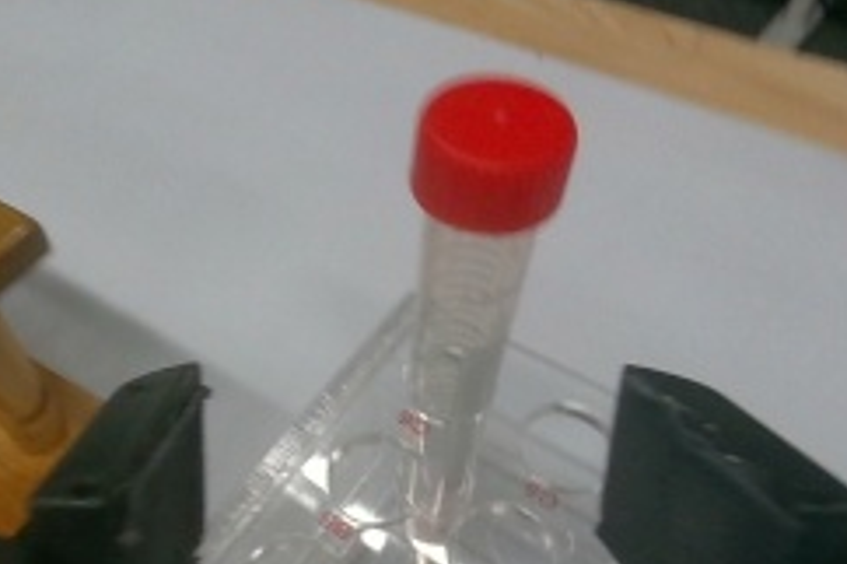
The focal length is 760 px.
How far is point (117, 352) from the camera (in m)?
0.241
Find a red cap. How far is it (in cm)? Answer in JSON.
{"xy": [498, 131], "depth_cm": 9.5}
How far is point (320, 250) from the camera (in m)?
0.264
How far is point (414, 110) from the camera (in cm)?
31.0
